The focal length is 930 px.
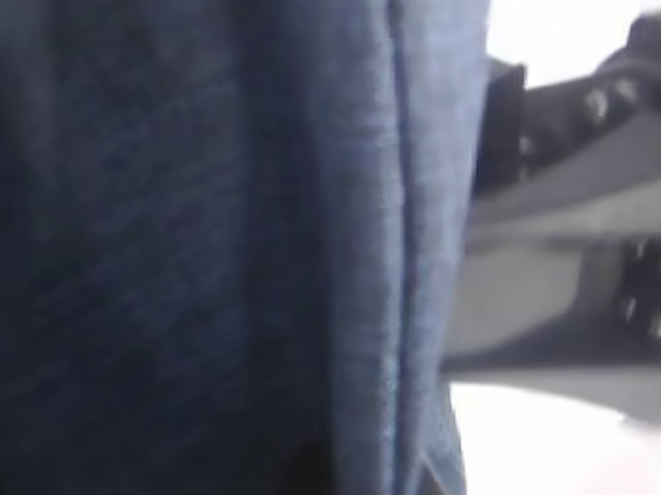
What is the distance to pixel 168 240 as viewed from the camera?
9.8 centimetres

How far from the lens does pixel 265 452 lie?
4.28 inches

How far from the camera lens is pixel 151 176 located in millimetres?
95

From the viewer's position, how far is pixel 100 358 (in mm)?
103

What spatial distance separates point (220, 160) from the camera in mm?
95

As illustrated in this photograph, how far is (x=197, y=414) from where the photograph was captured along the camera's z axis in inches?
4.16

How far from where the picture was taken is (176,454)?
0.107 meters

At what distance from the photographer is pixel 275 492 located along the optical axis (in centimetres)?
11.1

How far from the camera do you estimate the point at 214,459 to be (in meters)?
0.108
